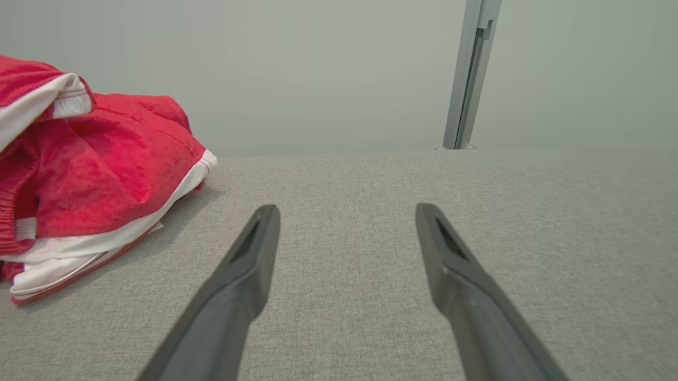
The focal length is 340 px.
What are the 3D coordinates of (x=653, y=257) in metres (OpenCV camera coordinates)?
(0.262, 0.056, 0.261)

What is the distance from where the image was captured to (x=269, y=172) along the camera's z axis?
1.301 ft

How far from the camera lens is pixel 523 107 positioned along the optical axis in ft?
2.42

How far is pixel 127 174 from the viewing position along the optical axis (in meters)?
0.26

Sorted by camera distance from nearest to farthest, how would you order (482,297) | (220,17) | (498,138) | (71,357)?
(482,297), (71,357), (220,17), (498,138)

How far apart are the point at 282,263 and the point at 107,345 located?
118mm

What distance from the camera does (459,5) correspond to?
2.040 feet

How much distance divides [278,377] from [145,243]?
0.568 feet

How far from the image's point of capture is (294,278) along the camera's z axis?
9.80 inches

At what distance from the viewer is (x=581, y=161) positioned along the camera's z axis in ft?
1.40

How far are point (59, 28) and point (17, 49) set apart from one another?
0.09 meters

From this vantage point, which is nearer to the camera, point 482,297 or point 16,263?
point 482,297

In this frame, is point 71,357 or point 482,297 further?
point 71,357

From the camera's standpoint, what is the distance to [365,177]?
0.38 meters

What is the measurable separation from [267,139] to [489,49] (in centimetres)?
49.5

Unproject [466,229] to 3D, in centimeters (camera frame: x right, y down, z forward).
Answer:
(11.1, 3.4, 29.1)

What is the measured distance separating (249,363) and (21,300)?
6.70 inches

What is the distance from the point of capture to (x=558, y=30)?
0.65m

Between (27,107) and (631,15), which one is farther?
(631,15)

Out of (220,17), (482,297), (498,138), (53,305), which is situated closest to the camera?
(482,297)

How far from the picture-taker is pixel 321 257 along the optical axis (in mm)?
266

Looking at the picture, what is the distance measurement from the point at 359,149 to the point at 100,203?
1.851ft

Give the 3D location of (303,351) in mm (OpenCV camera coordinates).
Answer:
(-21, 95, 201)
